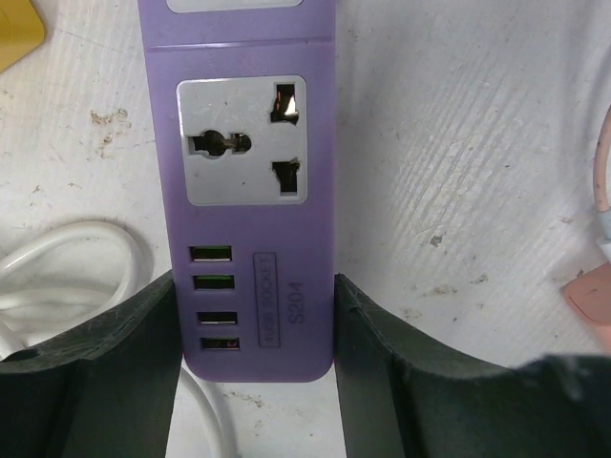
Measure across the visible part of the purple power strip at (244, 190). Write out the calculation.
Physical size ≈ 4.9 cm
Edges: (163, 190), (333, 190)
Size in pixels = 333 - 163 = 170 px
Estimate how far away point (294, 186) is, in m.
0.115
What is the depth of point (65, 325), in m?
0.172
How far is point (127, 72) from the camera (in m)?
0.145
